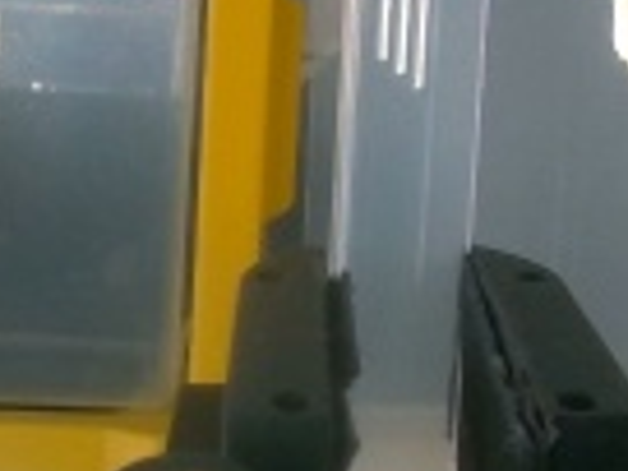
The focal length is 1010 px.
Input: Find the depth of pixel x=482, y=376. Tell me briefly.
Output: Maybe 91 millimeters.
Input: distance camera pixel x=533, y=334
Tell me briefly.
Output: Somewhere near 88 millimeters.
Input: Could you estimate how far pixel x=584, y=362 is from the camera? Tell me briefly.
Output: 83 millimeters, roughly.
Input: Looking at this photo, would you say pixel x=260, y=413 is nearer to the camera than pixel x=436, y=288?
Output: Yes
Input: How distant is pixel x=533, y=334 from pixel x=94, y=163? Tell me briefly.
Output: Estimated: 116 millimeters.
Input: Report the depth value at pixel x=94, y=163. Tell me briefly.
Output: About 185 millimeters.
Input: please estimate depth for pixel x=579, y=279
Tell me briefly.
Output: Around 187 millimeters.
